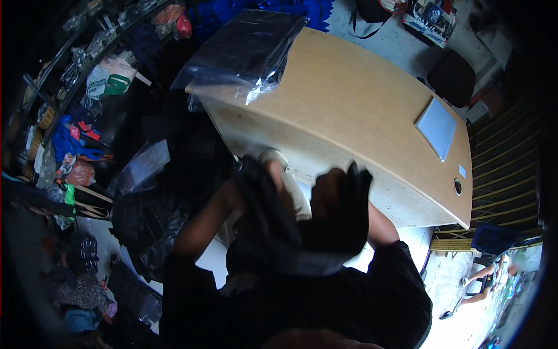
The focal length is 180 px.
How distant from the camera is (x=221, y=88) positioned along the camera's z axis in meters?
0.455

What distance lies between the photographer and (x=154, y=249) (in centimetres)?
88.2

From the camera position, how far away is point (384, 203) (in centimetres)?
71.7

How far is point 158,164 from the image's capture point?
91.9cm

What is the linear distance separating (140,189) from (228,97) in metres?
0.879

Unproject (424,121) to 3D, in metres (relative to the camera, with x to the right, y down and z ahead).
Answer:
(0.548, -0.229, 0.469)

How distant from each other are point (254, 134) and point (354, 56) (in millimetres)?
548

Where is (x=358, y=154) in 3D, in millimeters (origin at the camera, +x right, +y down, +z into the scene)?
(216, -75, 439)

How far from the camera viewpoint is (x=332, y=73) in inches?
19.97

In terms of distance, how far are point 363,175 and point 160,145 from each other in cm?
115.6

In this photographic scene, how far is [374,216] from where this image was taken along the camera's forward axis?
320mm

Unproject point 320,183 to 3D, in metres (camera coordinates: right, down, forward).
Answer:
(0.052, 0.001, 0.210)

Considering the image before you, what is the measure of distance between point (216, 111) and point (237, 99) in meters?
0.169

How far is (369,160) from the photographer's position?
1.430ft

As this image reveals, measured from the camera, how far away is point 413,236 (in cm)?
113.8

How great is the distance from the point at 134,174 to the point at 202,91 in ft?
2.708

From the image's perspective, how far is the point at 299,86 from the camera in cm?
48.3
